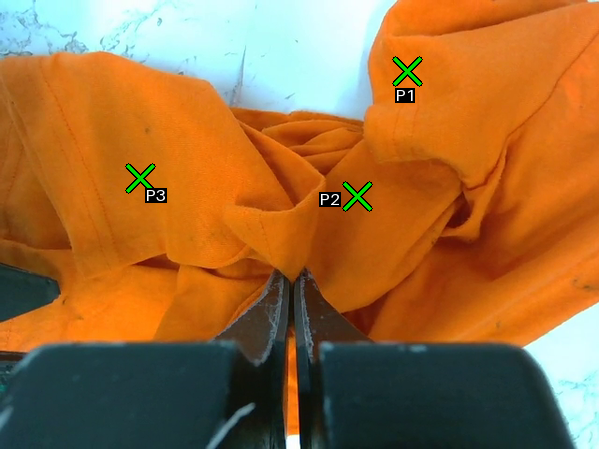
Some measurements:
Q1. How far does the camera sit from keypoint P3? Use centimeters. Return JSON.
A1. {"result_cm": 16.7}

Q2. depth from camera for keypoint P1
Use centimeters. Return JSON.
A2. {"result_cm": 15.0}

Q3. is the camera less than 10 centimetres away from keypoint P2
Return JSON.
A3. {"result": false}

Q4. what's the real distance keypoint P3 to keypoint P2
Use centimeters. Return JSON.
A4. {"result_cm": 9.9}

